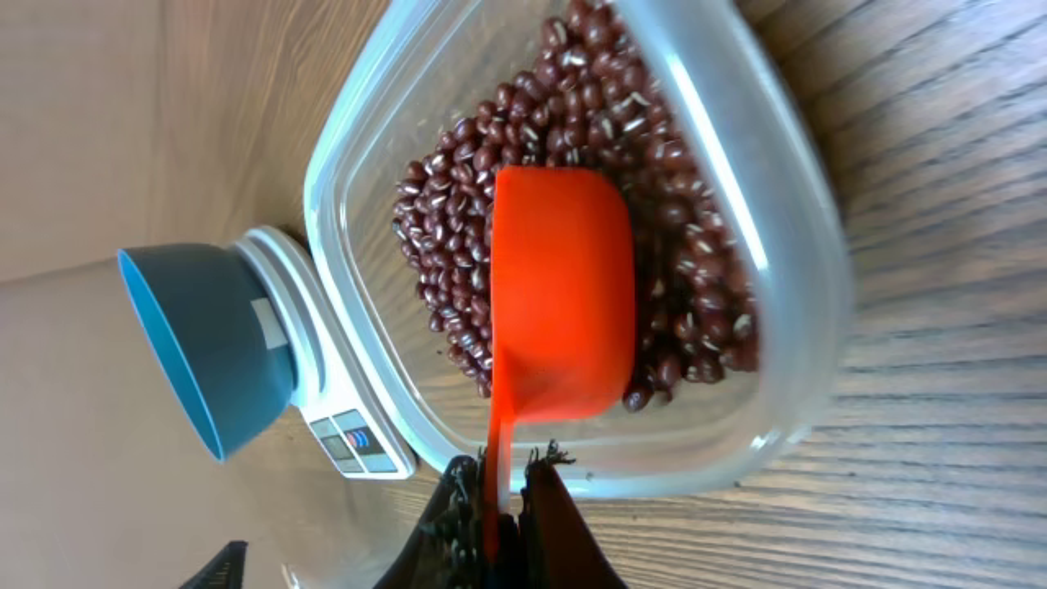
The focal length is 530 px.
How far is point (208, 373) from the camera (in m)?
0.323
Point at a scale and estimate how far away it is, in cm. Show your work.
Pixel: (357, 436)
Endpoints: (249, 232), (379, 478)
Apparent size = √((379 − 249)² + (478 − 232)²) = 278 px
Real size ≈ 21.2 cm
Distance = focal length × real size ÷ apparent size = 530 × 21.2 ÷ 278 = 40.4 cm
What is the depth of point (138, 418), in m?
0.977
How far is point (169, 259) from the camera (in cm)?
34.2
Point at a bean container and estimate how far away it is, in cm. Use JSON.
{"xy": [449, 48], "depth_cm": 12.3}
